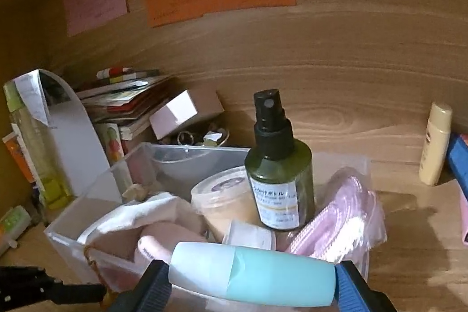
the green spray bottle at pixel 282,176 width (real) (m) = 0.040
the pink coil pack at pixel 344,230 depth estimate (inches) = 5.7
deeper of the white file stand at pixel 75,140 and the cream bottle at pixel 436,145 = white file stand
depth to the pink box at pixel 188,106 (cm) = 31.0
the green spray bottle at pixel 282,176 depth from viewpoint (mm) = 155
